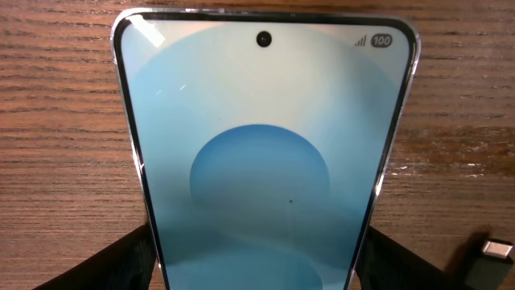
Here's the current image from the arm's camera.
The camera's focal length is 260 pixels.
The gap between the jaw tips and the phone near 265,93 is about 56mm.
